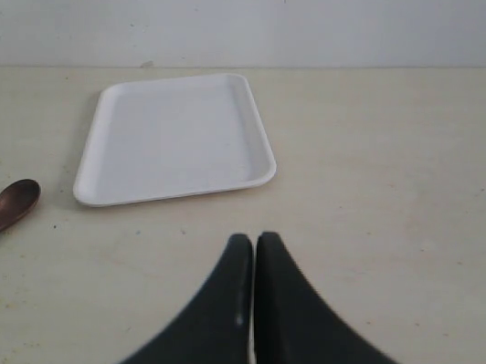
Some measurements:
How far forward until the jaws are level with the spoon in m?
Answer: 0.267 meters
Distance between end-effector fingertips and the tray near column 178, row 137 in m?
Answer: 0.412 meters
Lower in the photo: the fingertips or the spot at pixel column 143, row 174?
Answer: the fingertips
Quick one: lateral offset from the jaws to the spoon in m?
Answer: left by 0.221 meters
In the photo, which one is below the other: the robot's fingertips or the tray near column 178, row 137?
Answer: the robot's fingertips
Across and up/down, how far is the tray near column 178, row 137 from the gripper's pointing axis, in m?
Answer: left by 0.086 meters and down by 0.101 meters
